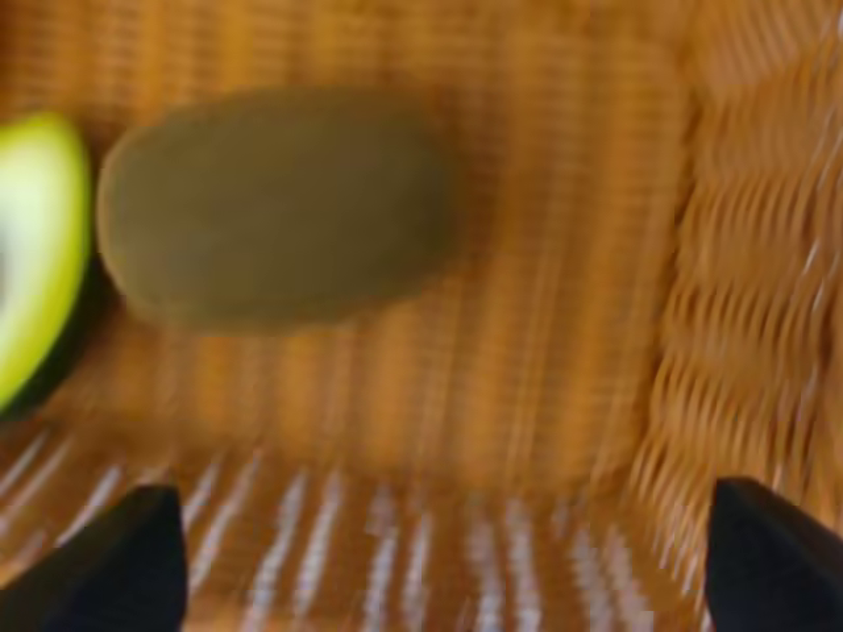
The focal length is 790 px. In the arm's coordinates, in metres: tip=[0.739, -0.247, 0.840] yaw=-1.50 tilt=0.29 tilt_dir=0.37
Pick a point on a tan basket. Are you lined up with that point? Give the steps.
Tan basket: pixel (493, 453)
Where the gripper would land: (468, 376)
Error right in the picture ≈ 0.007 m
Error up in the picture ≈ -0.024 m
Picture right, in the arm's axes = (cos(yaw), sin(yaw)) = (cos(-1.50), sin(-1.50)) = (0.071, -0.997)
Picture up, in the arm's axes = (-sin(yaw), cos(yaw)) = (0.997, 0.071)
Move = error right × picture right + error up × picture up = 0.007 × (0.071, -0.997) + (-0.024) × (0.997, 0.071) = (-0.023, -0.009) m
New position = tip + move = (0.739, -0.247) + (-0.023, -0.009) = (0.716, -0.256) m
Distance to move = √((-0.023)² + (-0.009)²) = 0.025 m
Lined up (within 0.02 m)? 0.025 ≥ 0.02, so no
